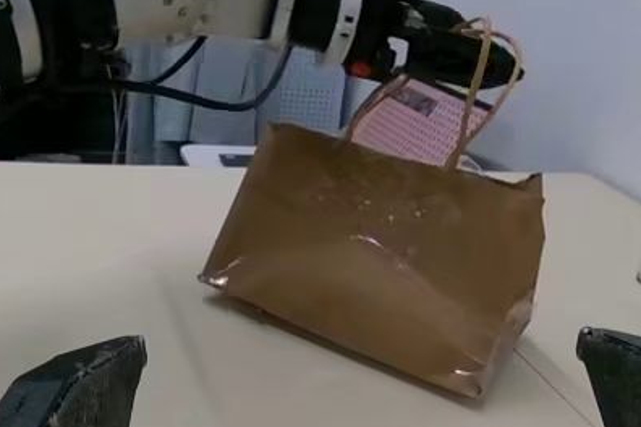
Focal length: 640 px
[INFO] length of the bag at pixel x=387, y=254 (cm): 19.7
[INFO] the bag at pixel x=387, y=254 width (real) (cm): 12.5
